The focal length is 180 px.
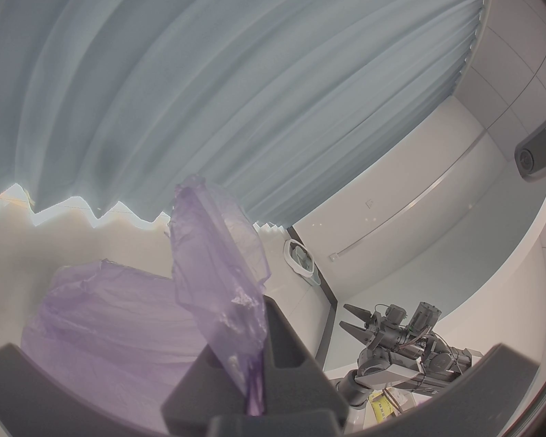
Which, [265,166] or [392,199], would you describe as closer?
[265,166]

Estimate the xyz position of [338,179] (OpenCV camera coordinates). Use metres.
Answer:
(0.604, -0.349, 1.586)

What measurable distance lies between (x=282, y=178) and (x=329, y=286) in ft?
5.239

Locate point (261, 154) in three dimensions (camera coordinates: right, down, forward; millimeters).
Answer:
(-40, -245, 655)

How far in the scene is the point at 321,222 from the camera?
211.5cm

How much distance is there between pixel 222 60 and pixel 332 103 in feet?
1.766

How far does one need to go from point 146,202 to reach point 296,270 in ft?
4.634

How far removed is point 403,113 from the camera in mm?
1122

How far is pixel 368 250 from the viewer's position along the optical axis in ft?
6.262

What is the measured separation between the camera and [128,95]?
11.10 inches

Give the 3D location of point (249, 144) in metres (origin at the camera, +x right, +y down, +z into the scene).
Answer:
(-0.086, -0.283, 0.643)

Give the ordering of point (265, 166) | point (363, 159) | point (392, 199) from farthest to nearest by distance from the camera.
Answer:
point (392, 199)
point (363, 159)
point (265, 166)

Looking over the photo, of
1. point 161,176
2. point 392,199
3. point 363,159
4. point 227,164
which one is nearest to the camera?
point 161,176

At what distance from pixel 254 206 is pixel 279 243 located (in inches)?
31.58

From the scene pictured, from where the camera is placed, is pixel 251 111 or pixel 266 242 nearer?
pixel 251 111

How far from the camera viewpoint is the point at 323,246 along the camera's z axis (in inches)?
82.72

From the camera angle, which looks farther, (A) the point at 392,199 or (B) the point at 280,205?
(A) the point at 392,199

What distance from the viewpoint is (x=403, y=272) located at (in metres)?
1.687

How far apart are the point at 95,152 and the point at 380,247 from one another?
2.345m

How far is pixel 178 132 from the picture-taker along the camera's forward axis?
0.462 m

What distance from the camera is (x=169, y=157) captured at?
50.4 centimetres

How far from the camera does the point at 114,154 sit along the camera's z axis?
356 millimetres

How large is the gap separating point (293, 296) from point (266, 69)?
57.72 inches
